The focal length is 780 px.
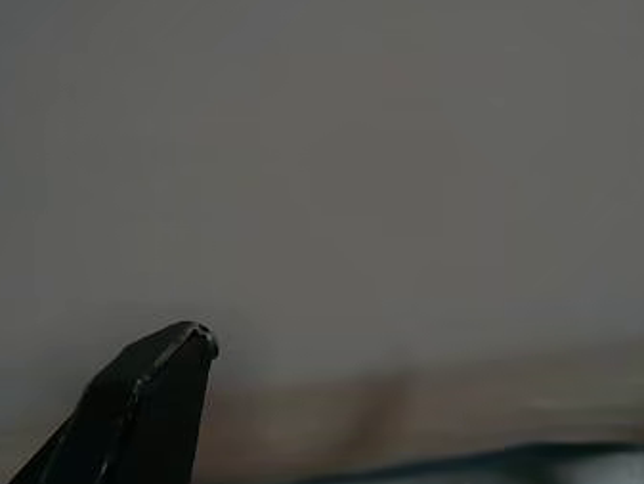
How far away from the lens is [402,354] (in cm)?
27.4

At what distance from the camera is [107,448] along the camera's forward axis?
7.9cm

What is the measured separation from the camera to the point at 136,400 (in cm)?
8.4

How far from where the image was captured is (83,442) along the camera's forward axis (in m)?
0.079

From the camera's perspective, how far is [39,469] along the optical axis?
0.078 metres

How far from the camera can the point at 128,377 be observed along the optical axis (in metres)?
0.087

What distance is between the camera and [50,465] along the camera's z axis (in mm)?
78

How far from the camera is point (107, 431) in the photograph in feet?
0.264
